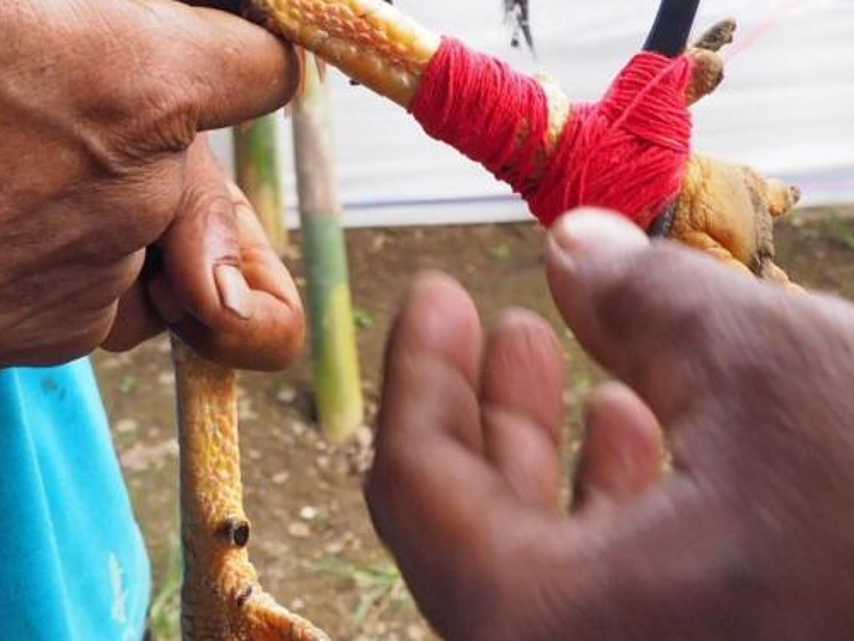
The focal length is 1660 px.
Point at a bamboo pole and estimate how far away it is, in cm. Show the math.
Position in the image: (327, 262)
Opposite edges: (306, 53), (340, 440)
Span in the image = √((340 - 306)² + (440 - 53)²) = 388 px
True span ≈ 45.0 cm
Depth = focal length · true span / span in the image = 1660 · 45.0 / 388 = 192.5 cm
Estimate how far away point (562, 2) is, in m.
2.136
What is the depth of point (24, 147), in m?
0.619
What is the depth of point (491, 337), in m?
0.529
